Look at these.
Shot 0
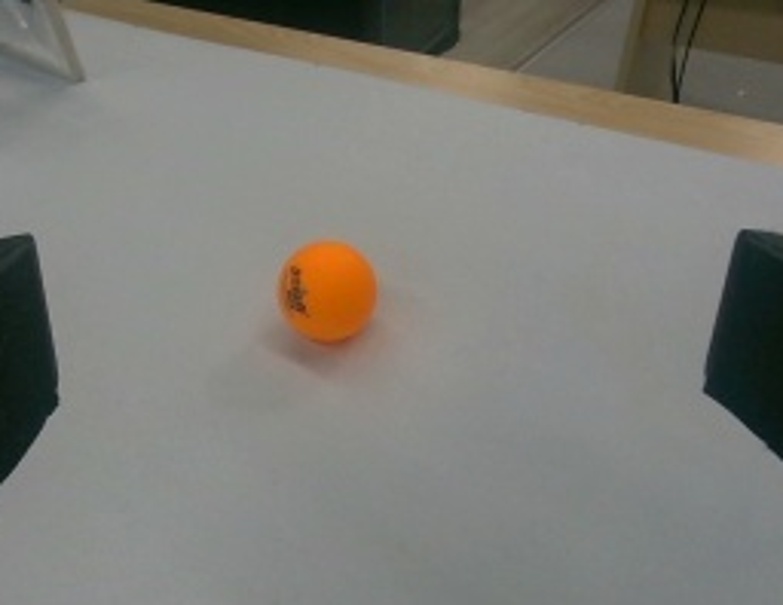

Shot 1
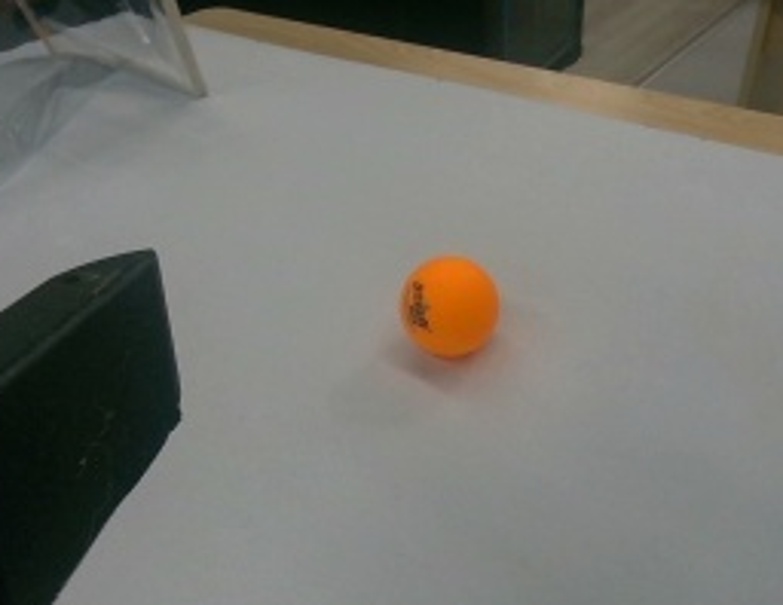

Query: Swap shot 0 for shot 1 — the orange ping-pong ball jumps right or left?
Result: Right
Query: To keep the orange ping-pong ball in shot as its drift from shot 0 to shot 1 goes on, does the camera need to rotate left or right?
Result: Right
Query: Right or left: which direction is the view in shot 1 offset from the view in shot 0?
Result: Left
